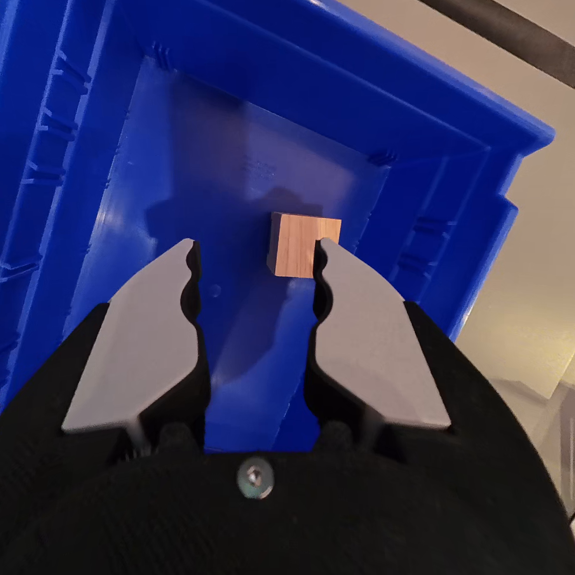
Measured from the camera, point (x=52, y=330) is 8 in away.
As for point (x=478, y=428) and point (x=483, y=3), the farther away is point (x=483, y=3).
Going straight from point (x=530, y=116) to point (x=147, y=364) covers 7 in.
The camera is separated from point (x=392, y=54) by 5 in.
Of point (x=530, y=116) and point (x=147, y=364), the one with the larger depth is point (x=530, y=116).
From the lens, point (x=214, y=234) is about 9 in away.
